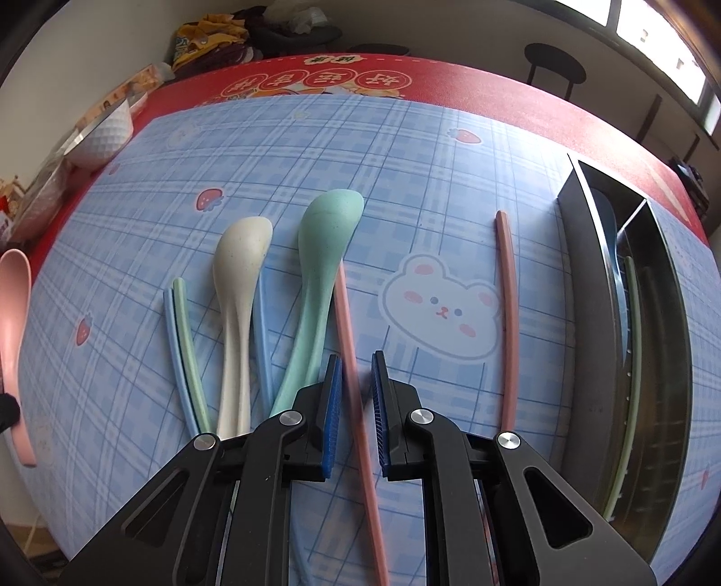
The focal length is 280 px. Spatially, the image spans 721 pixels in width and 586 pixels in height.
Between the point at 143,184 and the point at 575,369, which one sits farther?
the point at 143,184

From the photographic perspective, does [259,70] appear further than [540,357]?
Yes

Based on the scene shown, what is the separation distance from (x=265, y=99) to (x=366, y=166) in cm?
20.4

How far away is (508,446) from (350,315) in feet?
0.32

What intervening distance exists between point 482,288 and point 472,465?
0.334ft

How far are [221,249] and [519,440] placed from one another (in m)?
0.16

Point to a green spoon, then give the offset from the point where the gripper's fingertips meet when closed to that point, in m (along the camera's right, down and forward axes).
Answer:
(325, 253), offset (-0.016, -0.060, 0.010)

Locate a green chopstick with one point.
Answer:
[637,360]

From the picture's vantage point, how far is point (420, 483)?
103 mm

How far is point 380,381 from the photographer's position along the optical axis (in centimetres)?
9.9

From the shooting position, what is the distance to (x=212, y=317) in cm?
14.4

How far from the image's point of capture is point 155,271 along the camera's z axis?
163mm

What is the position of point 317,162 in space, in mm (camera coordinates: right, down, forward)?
(-29, -104, 194)

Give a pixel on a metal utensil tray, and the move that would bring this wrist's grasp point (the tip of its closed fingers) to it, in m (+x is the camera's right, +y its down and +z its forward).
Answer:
(586, 280), offset (0.132, -0.047, -0.010)

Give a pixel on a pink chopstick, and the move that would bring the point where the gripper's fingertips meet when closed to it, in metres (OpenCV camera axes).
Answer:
(349, 343), offset (-0.004, -0.016, 0.000)

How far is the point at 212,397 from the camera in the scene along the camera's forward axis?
12.5 cm

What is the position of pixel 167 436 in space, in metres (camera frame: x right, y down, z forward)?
(-0.105, 0.076, 0.115)

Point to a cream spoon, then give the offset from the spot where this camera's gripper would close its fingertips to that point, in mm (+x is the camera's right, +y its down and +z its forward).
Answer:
[239, 280], offset (-61, -46, 7)

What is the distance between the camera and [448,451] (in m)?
0.06

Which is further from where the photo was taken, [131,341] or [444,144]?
[444,144]

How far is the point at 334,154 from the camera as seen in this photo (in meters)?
0.20

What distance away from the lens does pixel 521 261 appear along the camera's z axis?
0.15 metres
